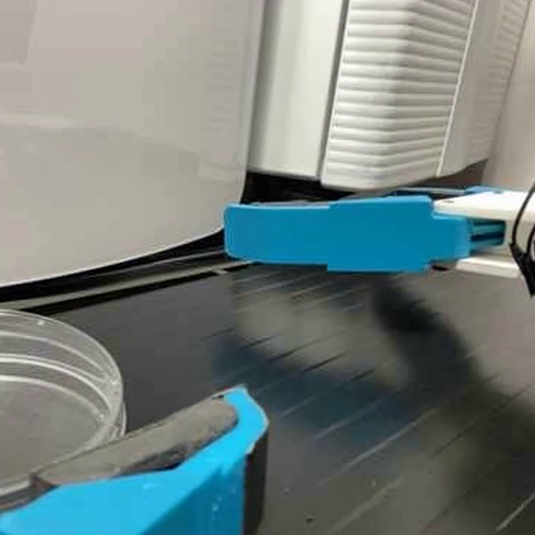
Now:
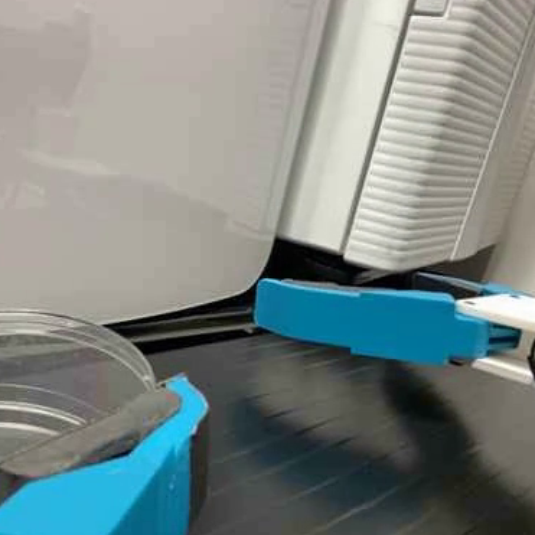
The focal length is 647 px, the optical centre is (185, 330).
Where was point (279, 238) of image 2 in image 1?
[250, 171]
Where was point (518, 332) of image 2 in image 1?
[502, 225]
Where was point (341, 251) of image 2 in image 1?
[317, 177]
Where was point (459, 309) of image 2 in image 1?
[436, 209]
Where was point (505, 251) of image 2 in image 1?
[499, 164]
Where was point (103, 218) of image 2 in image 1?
[51, 159]
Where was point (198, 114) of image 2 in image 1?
[141, 38]
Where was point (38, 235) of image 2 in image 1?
out of view
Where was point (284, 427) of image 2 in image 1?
[263, 354]
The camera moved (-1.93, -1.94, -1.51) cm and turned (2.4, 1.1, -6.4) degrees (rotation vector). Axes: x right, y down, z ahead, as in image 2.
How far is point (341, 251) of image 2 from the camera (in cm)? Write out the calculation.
In image 1: (317, 177)
Lens distortion: small
With the camera's turn undone = (317, 177) rotated by (-2.4, -1.1, 6.4) degrees = (318, 221)
Parallax in y = 221 - 251 = -30 px
Pixels from centre = 221 - 330 = -109 px
Depth = (focal length · move down - pixels from centre · move ahead) / parallax = (647 · (-1.94) - (-109) · (-1.51)) / (-30) = (-1255.18 - 164.59) / (-30) = -1419.77 / (-30) = 47.3 cm
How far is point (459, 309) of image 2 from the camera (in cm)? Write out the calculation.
In image 1: (436, 209)
Lens distortion: small
With the camera's turn undone = (436, 209) rotated by (-2.4, -1.1, 6.4) degrees = (431, 265)
Parallax in y = 265 - 309 = -44 px
Pixels from centre = 265 - 330 = -65 px
Depth = (focal length · move down - pixels from centre · move ahead) / parallax = (647 · (-1.94) - (-65) · (-1.51)) / (-44) = (-1255.18 - 98.15) / (-44) = -1353.33 / (-44) = 30.8 cm
